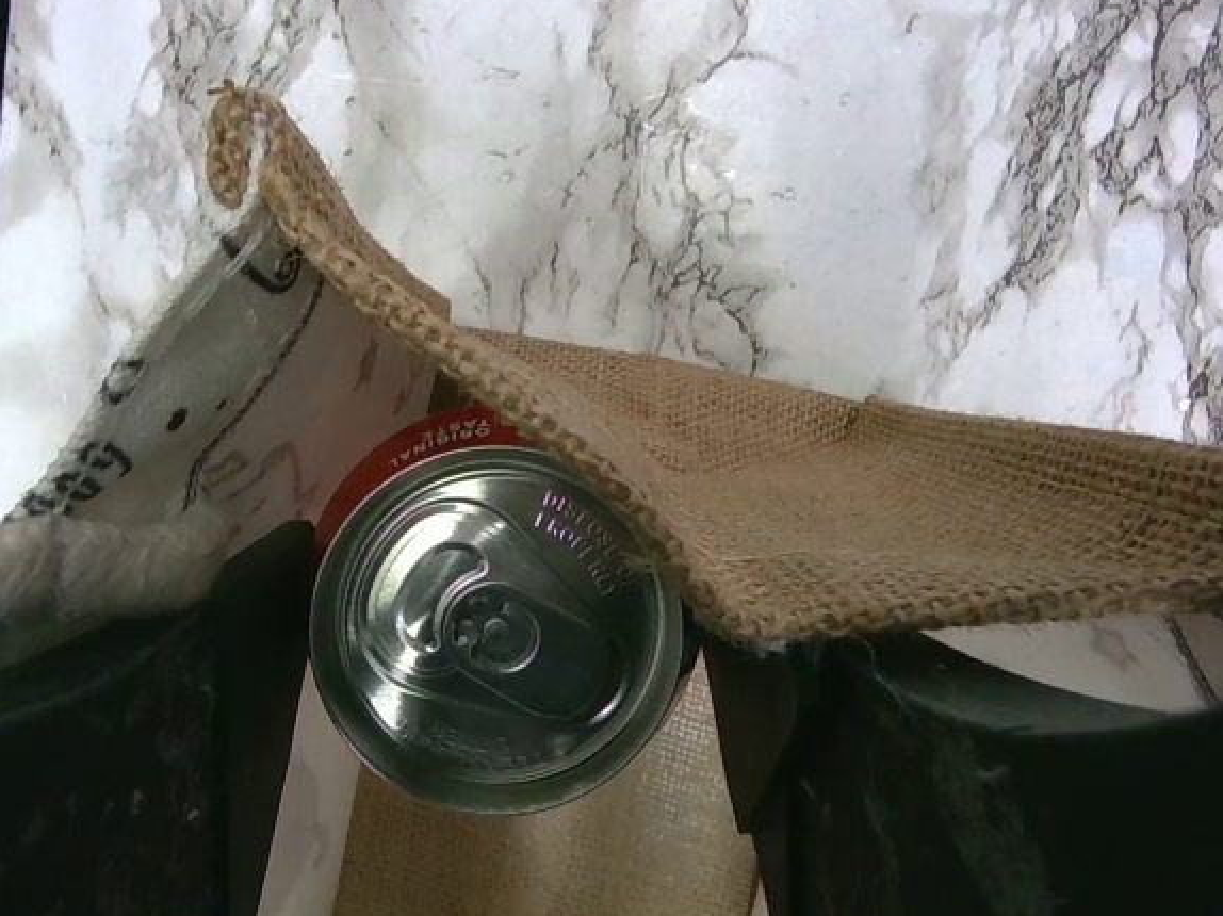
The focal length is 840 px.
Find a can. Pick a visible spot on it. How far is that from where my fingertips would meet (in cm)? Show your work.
Where the fingertips would meet: at (508, 535), depth ≈ 14.9 cm
Can: at (503, 650), depth ≈ 11.6 cm
Forward = object depth − fingertip depth = 11.6 − 14.9 = -3.3 cm
Right of the fingertips ≈ 0.1 cm
Down from the fingertips ≈ 1.2 cm
Distance = √(forward² + right² + down²) = √((-3.3)² + 0.1² + 1.2²) = 3.5 cm
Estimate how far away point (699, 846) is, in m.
0.234
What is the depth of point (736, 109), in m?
0.234
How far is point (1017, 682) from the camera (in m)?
0.078
